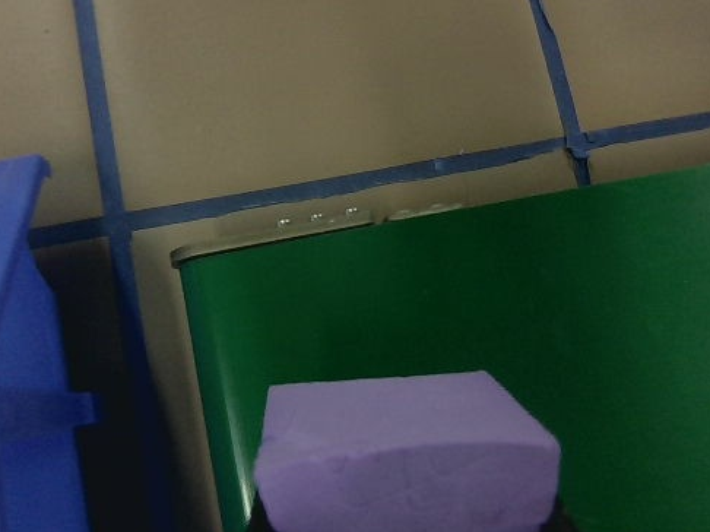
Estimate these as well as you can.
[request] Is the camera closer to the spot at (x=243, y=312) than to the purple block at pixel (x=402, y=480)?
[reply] No.
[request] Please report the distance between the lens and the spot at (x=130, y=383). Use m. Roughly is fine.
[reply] 0.32 m.
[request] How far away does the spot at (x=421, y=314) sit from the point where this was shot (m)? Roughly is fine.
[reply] 0.27 m.
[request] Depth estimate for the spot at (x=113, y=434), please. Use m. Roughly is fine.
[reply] 0.31 m.
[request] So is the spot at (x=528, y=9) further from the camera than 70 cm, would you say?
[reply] No.
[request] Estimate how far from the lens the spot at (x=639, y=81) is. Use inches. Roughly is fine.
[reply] 15 in.
